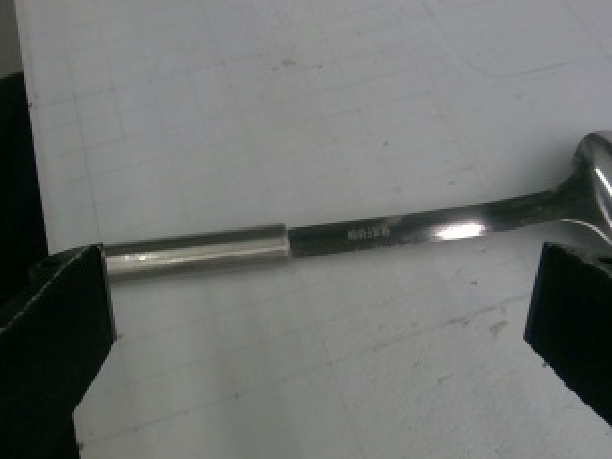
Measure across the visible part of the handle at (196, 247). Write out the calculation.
Physical span ≈ 1.7 cm
Edge pixels: (195, 234), (199, 268)
Apparent span = √((199 - 195)² + (268 - 234)²) = 34 px
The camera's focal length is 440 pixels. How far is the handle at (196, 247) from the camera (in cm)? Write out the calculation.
Depth = focal length · physical span / apparent span = 440 · 1.7 / 34 = 22.0 cm
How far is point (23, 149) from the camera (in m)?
0.399
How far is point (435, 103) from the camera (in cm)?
27.0
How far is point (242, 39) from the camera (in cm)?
28.7
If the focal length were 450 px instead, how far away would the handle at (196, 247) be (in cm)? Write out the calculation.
Depth = focal length · physical span / apparent span = 450 · 1.7 / 34 = 22.5 cm
